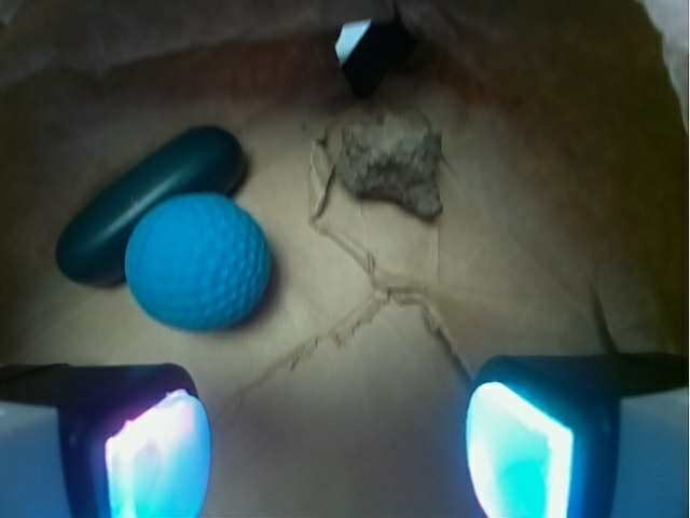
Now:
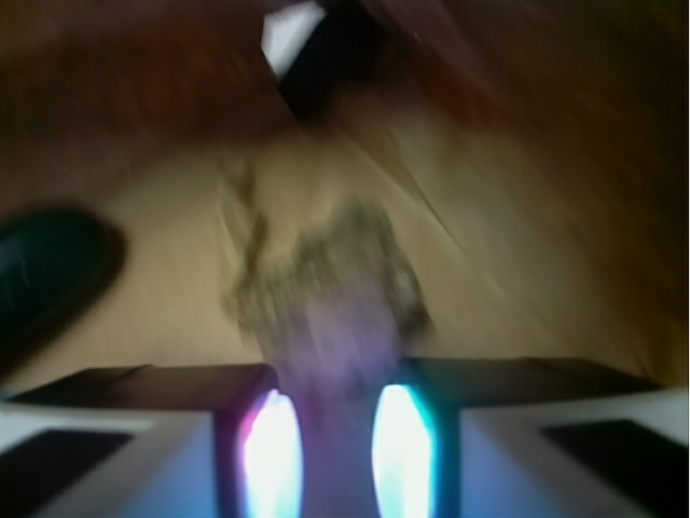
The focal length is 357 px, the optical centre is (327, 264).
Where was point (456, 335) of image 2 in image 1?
[458, 244]
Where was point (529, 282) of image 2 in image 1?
[510, 211]
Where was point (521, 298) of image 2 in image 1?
[503, 222]
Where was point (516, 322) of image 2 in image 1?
[500, 237]
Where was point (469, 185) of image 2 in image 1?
[471, 144]
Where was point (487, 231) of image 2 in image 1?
[482, 176]
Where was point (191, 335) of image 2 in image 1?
[286, 240]
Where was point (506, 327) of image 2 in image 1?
[492, 240]
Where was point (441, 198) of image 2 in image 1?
[451, 153]
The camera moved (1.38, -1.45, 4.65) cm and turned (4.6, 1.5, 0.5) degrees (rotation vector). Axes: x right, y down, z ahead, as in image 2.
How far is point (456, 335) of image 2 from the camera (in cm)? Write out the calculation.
Same point in image 1: (458, 244)
Lens distortion: small
Corrected for the turn = (458, 244) rotated by (-4.6, -1.5, -0.5) degrees = (447, 272)
Disparity in y = 272 - 335 = -63 px
Pixels from centre = 272 - 264 = 8 px
Depth = (focal length * move down - pixels from centre * move ahead) / disparity = (357 * (-1.45) - 8 * 4.65) / (-63) = (-517.65 - 37.2) / (-63) = -554.85 / (-63) = 8.8 cm
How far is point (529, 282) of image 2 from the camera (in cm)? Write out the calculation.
Same point in image 1: (510, 211)
Lens distortion: small
Corrected for the turn = (510, 211) rotated by (-4.6, -1.5, -0.5) degrees = (496, 239)
Disparity in y = 239 - 282 = -43 px
Pixels from centre = 239 - 264 = -25 px
Depth = (focal length * move down - pixels from centre * move ahead) / disparity = (357 * (-1.45) - (-25) * 4.65) / (-43) = (-517.65 - (-116.25)) / (-43) = -401.4 / (-43) = 9.3 cm
